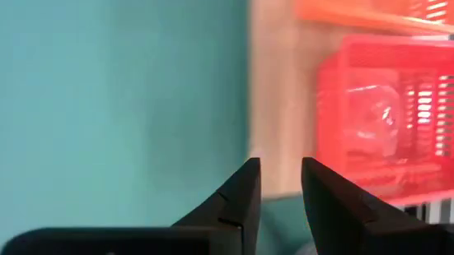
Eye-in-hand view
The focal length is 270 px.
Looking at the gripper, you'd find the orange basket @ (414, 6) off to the right in this shot.
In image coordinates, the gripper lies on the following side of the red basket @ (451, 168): left.
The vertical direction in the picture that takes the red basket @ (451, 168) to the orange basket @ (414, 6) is up.
